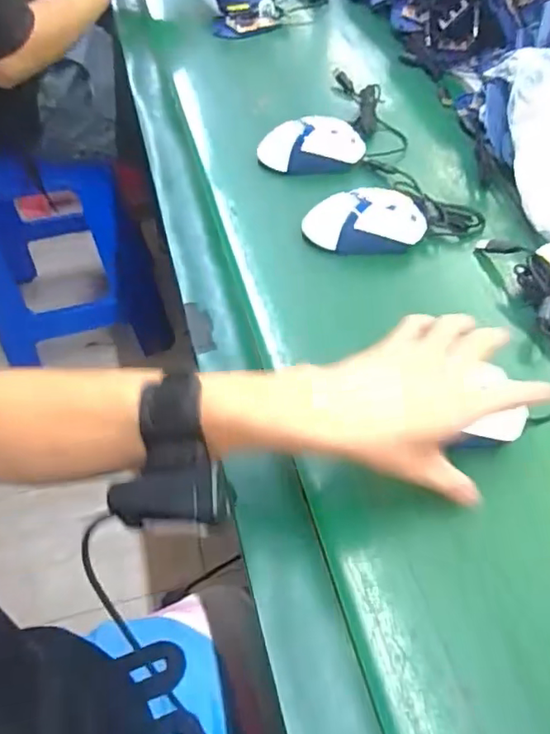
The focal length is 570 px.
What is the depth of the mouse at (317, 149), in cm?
66.3
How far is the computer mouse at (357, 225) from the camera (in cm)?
57.7
